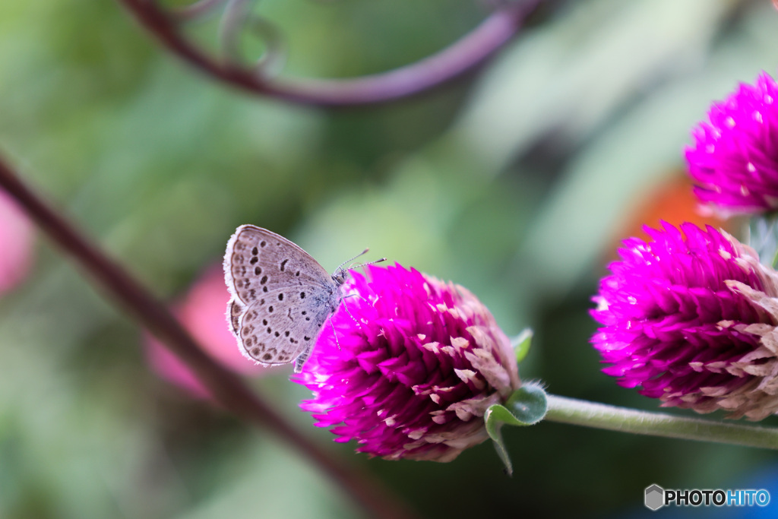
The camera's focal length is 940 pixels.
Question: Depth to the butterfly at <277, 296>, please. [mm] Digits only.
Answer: 89

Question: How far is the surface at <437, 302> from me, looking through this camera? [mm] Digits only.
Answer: 76

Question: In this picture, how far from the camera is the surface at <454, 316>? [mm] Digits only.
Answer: 75

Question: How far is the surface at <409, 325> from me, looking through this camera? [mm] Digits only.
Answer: 74

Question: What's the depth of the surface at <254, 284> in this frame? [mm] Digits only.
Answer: 87

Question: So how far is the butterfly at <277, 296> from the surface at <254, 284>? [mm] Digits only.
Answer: 3

